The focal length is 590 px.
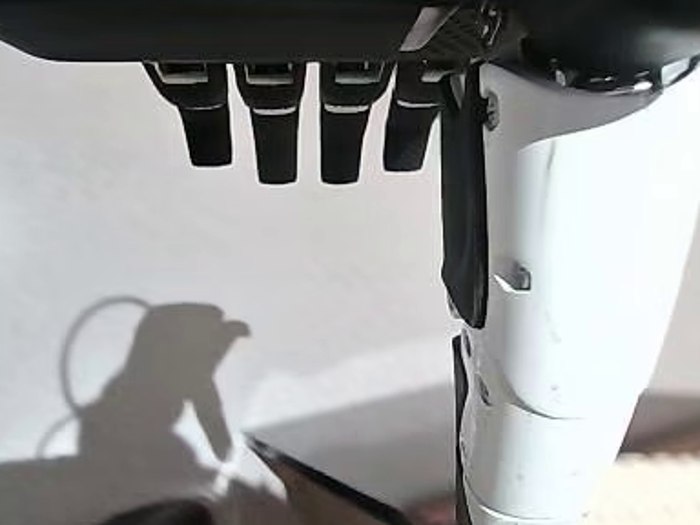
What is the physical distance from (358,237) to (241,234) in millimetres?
141

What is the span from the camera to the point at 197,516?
1.884 ft

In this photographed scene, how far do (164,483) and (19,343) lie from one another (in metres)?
0.197

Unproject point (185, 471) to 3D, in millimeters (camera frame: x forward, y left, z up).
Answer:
(589, 163, -204)

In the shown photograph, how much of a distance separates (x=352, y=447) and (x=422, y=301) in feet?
0.606

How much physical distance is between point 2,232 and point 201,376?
0.253 metres

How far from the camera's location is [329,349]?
667 millimetres

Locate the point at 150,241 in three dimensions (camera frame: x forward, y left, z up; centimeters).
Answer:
(63.8, 22.0, 2.3)

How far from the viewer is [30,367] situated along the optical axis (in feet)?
1.857

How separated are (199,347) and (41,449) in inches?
6.76

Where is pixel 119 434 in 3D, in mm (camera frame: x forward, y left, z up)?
(578, 225, -167)

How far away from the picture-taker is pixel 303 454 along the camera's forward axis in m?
0.628

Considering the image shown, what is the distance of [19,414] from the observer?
55.3cm

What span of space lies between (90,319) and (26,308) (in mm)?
62

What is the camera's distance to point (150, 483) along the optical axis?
57.6cm

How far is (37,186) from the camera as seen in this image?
0.614m

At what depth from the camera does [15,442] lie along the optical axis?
546 millimetres

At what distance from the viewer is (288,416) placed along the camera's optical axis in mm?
634
